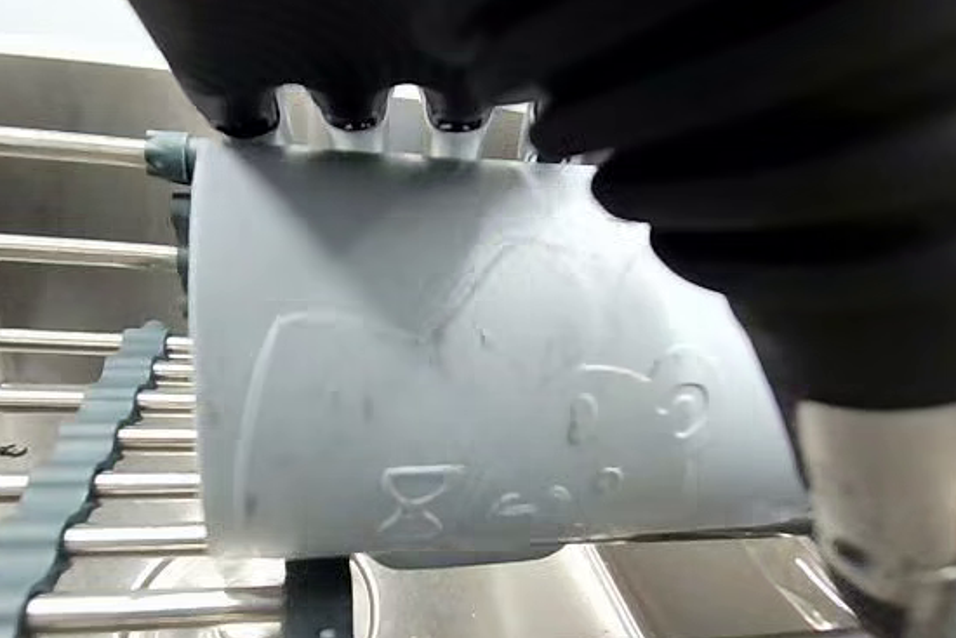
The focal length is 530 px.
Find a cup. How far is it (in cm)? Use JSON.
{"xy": [454, 371], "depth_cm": 8.3}
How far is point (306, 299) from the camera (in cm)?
8.3
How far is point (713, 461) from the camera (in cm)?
9.0
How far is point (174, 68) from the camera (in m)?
0.07
